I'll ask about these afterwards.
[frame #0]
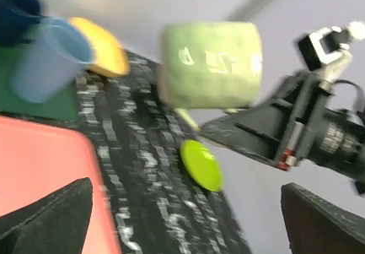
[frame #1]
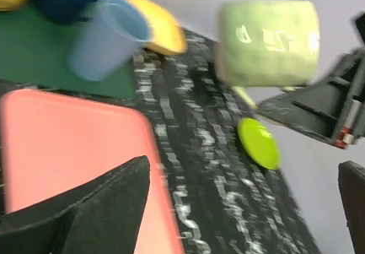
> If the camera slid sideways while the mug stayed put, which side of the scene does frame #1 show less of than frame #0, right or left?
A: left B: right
B
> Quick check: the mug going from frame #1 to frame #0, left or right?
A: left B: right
A
